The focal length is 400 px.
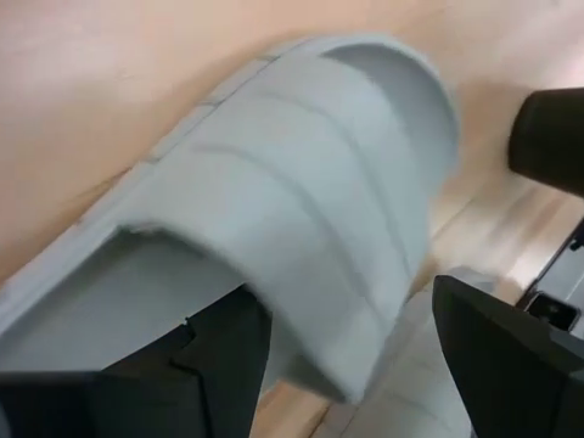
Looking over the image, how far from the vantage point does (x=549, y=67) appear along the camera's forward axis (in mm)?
291

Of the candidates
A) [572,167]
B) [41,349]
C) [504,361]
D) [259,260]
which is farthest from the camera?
[572,167]

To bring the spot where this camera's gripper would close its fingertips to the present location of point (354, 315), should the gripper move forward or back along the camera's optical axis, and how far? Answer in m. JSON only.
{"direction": "forward", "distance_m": 0.023}

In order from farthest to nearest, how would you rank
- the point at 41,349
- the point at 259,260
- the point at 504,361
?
1. the point at 41,349
2. the point at 259,260
3. the point at 504,361

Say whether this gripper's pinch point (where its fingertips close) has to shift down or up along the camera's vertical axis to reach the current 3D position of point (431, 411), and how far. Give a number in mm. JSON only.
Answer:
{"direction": "down", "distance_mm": 91}

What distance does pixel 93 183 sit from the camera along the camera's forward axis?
129mm

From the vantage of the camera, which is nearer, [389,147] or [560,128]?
[389,147]

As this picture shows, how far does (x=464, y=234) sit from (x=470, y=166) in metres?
0.057

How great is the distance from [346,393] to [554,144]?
239 millimetres

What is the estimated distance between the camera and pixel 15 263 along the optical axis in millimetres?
124

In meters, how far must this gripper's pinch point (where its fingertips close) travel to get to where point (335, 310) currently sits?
0.018

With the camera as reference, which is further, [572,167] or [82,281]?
[572,167]

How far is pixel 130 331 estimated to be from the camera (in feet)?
0.461

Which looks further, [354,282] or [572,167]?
[572,167]

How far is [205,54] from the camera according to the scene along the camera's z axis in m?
0.136

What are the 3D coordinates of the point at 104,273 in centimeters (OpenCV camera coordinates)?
(-6.0, 1.7, 12.9)

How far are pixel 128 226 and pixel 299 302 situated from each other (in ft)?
0.163

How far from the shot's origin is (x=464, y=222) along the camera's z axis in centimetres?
28.8

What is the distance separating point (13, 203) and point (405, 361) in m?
0.205

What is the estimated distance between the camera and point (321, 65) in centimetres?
12.6

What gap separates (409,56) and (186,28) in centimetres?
8.7

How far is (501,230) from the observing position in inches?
13.26

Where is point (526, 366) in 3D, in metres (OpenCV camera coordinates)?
(0.040, 0.025, 0.064)

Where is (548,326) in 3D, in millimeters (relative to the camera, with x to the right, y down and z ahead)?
(48, 20, 71)

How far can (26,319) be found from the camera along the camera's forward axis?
0.387 feet

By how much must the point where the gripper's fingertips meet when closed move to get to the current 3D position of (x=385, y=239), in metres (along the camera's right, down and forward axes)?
(0.015, -0.013, 0.026)

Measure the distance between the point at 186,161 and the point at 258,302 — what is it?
4.5cm
